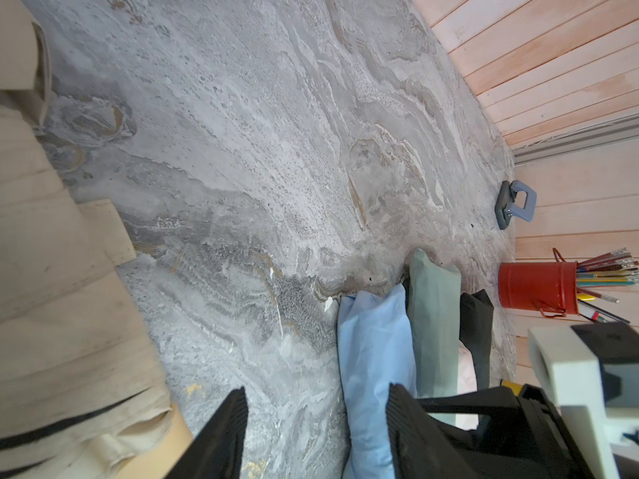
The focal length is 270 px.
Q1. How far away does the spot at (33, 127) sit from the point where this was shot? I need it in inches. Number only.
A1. 4.6

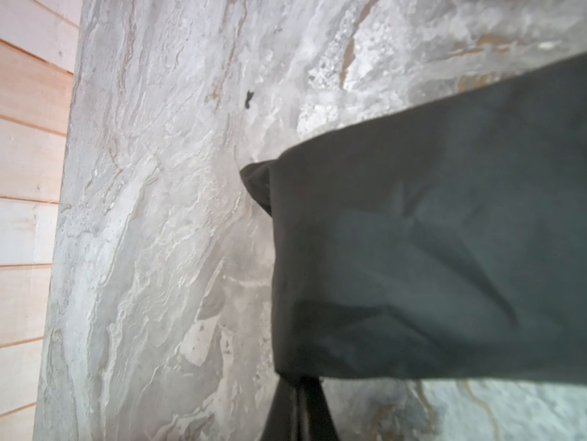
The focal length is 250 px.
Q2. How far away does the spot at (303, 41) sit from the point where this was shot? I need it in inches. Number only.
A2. 4.7

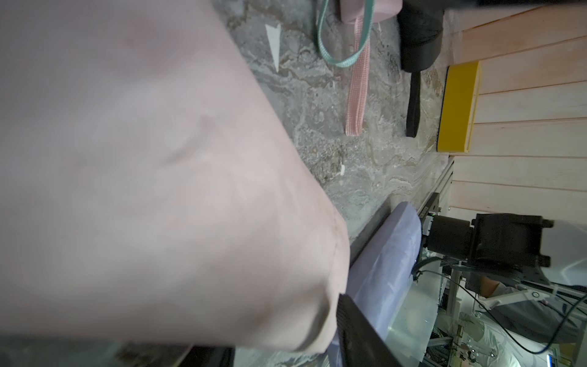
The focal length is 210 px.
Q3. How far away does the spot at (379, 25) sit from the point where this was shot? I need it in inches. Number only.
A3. 6.6

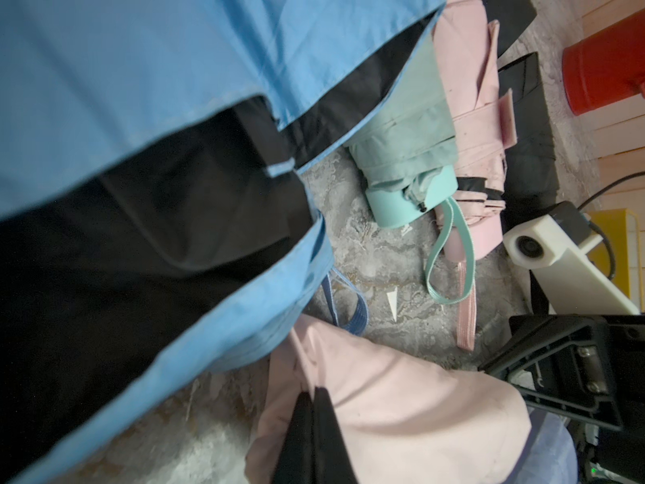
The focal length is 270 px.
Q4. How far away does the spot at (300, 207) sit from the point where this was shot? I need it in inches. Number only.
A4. 2.8

